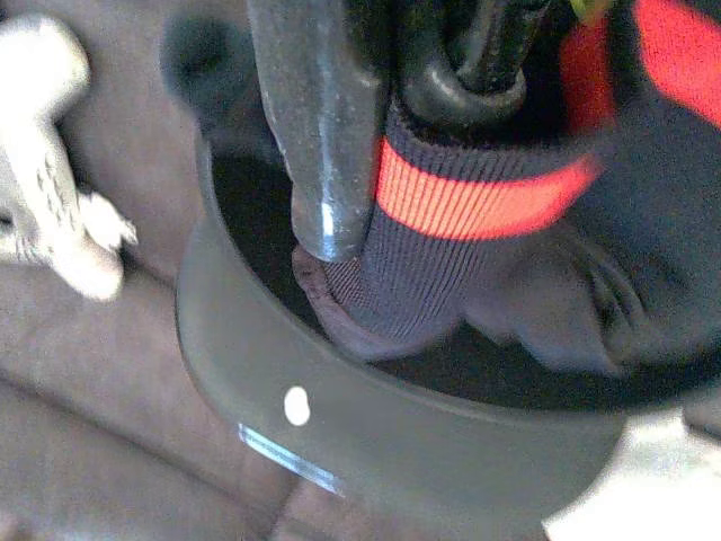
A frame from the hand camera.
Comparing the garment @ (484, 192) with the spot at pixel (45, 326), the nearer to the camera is the garment @ (484, 192).
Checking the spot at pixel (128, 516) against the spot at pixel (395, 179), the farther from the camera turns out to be the spot at pixel (128, 516).
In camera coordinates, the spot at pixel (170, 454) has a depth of 0.828 m.
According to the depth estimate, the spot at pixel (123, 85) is 0.561 m from the camera.
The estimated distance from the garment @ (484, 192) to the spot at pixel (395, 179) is 0.012 m.
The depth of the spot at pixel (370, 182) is 0.064 m.
